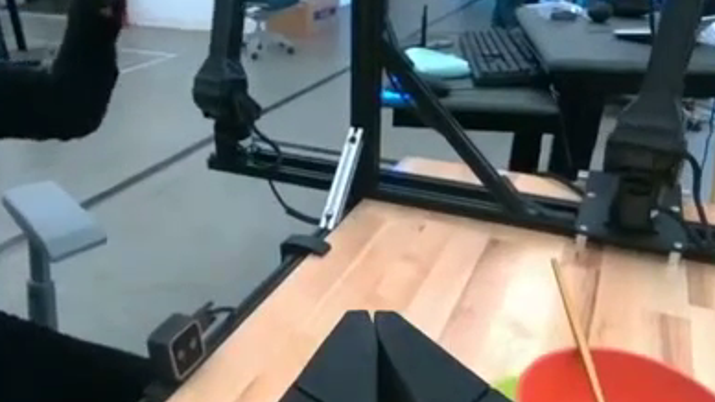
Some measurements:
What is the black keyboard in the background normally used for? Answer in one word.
Typing
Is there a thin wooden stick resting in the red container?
Yes, a thin wooden stick is leaning in it.
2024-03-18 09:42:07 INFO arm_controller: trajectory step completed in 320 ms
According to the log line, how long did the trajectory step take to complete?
320 ms
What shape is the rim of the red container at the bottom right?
Its rim is rounded.
Estimate depth: the spot seen at 586,356.
0.47 m.
depth from camera for pixel 524,126
1.12 m.
